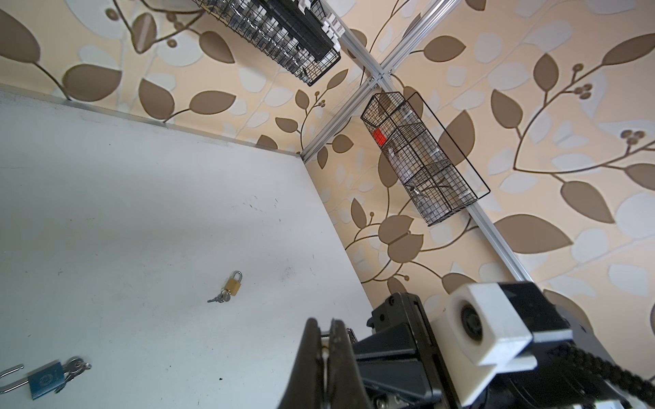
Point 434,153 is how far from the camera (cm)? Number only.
67.1

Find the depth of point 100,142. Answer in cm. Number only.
43.7

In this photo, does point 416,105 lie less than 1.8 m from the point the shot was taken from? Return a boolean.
True

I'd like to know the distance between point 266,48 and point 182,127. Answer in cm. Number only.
36.3

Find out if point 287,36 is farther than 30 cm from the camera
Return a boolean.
True

